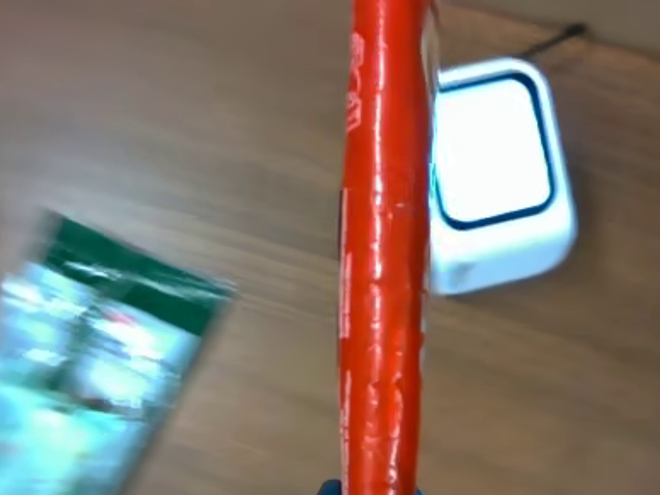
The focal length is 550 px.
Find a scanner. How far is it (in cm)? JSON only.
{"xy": [504, 170], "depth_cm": 32.5}
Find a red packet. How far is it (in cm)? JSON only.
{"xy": [385, 307], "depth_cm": 6.5}
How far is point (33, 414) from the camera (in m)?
0.357
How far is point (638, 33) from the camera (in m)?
0.405
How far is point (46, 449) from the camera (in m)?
0.343
